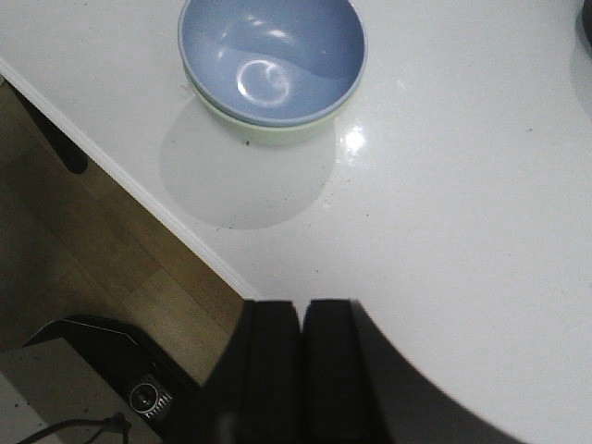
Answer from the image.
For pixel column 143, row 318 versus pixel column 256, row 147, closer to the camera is pixel column 256, row 147.
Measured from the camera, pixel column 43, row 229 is 44.8 inches away.
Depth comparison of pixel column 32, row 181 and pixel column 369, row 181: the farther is pixel column 32, row 181.
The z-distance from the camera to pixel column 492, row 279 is 13.6 inches.
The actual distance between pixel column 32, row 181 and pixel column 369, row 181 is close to 43.2 inches.
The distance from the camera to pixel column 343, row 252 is 13.6 inches.
